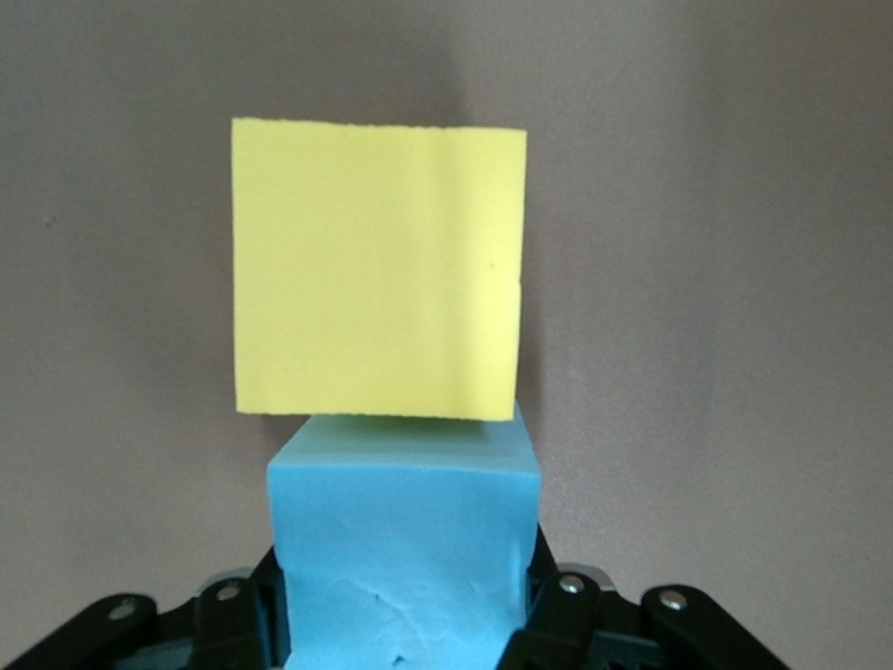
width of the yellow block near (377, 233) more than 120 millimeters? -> no
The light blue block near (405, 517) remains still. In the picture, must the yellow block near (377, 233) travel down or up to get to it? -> down
